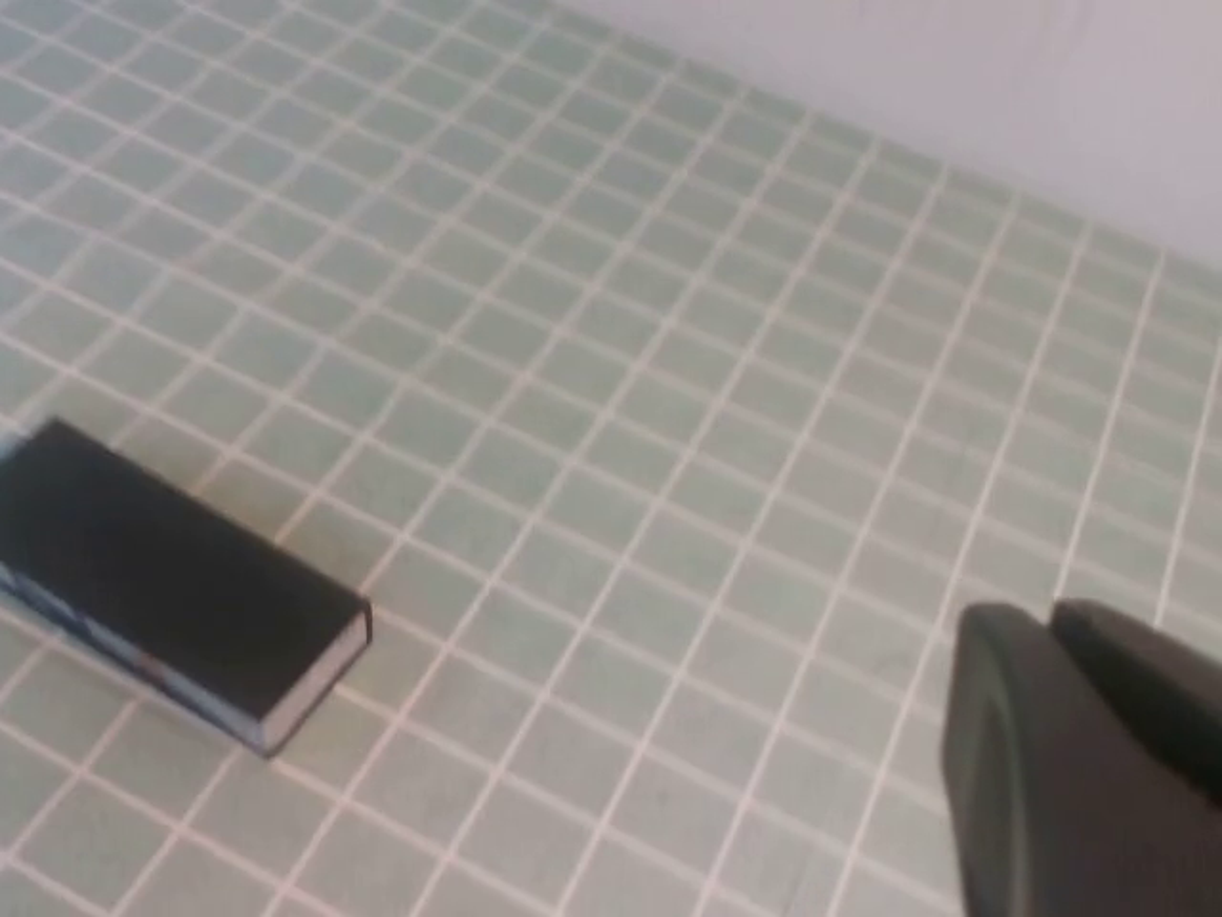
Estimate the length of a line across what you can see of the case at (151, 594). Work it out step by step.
Real size ≈ 7.3 cm
Edge pixels: (112, 661), (206, 505)
Size in pixels = sqrt((206 - 112)^2 + (661 - 505)^2) = 182 px
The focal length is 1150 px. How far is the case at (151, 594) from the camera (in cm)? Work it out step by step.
Distance from the camera = focal length * real size / size in pixels = 1150 * 7.3 / 182 = 46.1 cm
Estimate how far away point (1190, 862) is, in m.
0.07
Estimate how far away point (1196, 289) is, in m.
0.72
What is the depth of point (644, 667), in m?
0.52
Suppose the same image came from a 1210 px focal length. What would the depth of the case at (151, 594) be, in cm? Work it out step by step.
Distance from the camera = focal length * real size / size in pixels = 1210 * 7.3 / 182 = 48.5 cm
